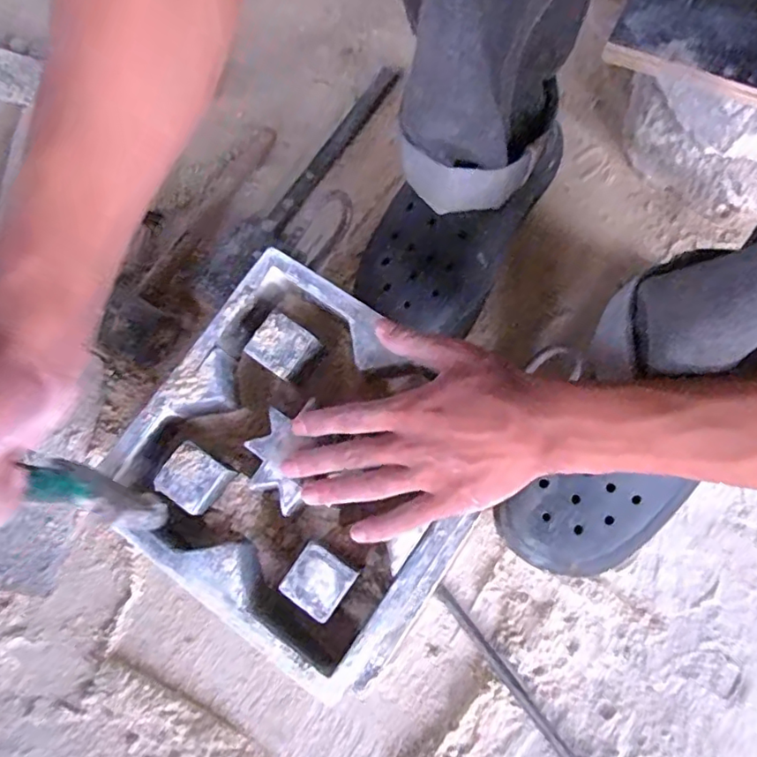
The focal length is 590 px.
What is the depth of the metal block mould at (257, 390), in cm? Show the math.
Edge pixels: (170, 371), (441, 579)
Physical size ≈ 24.7 cm
Size in the image = √((441 − 170)² + (579 − 371)²) = 342 px
Distance from the camera = focal length × physical size / size in the image = 590 × 24.7 / 342 = 42.6 cm
